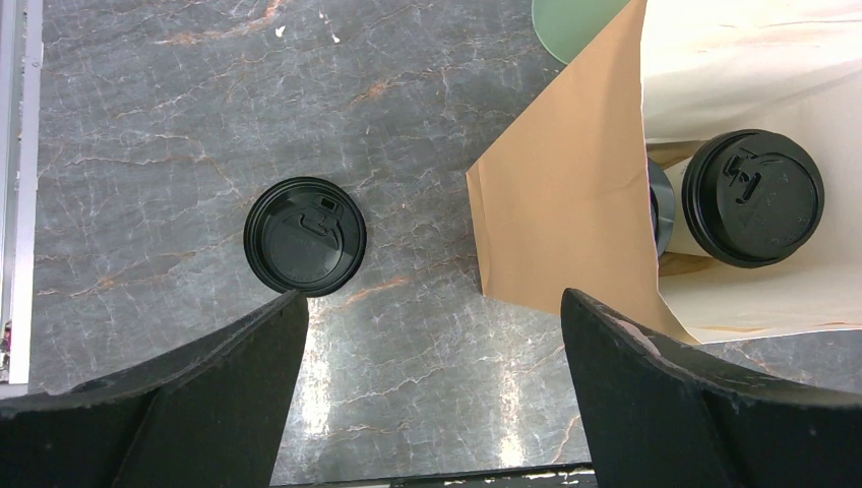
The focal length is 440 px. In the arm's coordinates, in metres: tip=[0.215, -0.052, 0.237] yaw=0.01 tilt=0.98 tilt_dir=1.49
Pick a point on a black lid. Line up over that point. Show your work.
Black lid: at (306, 238)
Where the gripper would land: (399, 291)
Offset right in the picture ≈ -0.075 m
Offset up in the picture ≈ 0.042 m
Picture right, in the arm's axes = (cos(yaw), sin(yaw)) = (cos(0.01), sin(0.01)) = (1.000, 0.010)
Picture up, in the arm's axes = (-sin(yaw), cos(yaw)) = (-0.010, 1.000)
Move = offset right * picture right + offset up * picture up = -0.075 * (1.000, 0.010) + 0.042 * (-0.010, 1.000) = (-0.075, 0.041) m
Goal = tip + move = (0.215, -0.052) + (-0.075, 0.041) = (0.140, -0.011) m
Distance to move = sqrt((-0.075)^2 + 0.041^2) = 0.085 m
Lined up before the move (within 0.02 m)? 0.085 >= 0.02, so no
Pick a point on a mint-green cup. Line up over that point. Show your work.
Mint-green cup: at (569, 20)
Where the gripper would land: (399, 291)
Offset right in the picture ≈ 0.148 m
Offset up in the picture ≈ 0.240 m
Picture right, in the arm's axes = (cos(yaw), sin(yaw)) = (cos(0.01), sin(0.01)) = (1.000, 0.010)
Picture up, in the arm's axes = (-sin(yaw), cos(yaw)) = (-0.010, 1.000)
Move = offset right * picture right + offset up * picture up = 0.148 * (1.000, 0.010) + 0.240 * (-0.010, 1.000) = (0.146, 0.241) m
Goal = tip + move = (0.215, -0.052) + (0.146, 0.241) = (0.361, 0.189) m
Distance to move = sqrt(0.146^2 + 0.241^2) = 0.282 m
Lined up before the move (within 0.02 m)? 0.282 >= 0.02, so no
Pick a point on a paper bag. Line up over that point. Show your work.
Paper bag: at (758, 71)
Where the gripper would land: (399, 291)
Offset right in the picture ≈ 0.171 m
Offset up in the picture ≈ 0.111 m
Picture right, in the arm's axes = (cos(yaw), sin(yaw)) = (cos(0.01), sin(0.01)) = (1.000, 0.010)
Picture up, in the arm's axes = (-sin(yaw), cos(yaw)) = (-0.010, 1.000)
Move = offset right * picture right + offset up * picture up = 0.171 * (1.000, 0.010) + 0.111 * (-0.010, 1.000) = (0.170, 0.113) m
Goal = tip + move = (0.215, -0.052) + (0.170, 0.113) = (0.385, 0.061) m
Distance to move = sqrt(0.170^2 + 0.113^2) = 0.204 m
Lined up before the move (within 0.02 m)? 0.204 >= 0.02, so no
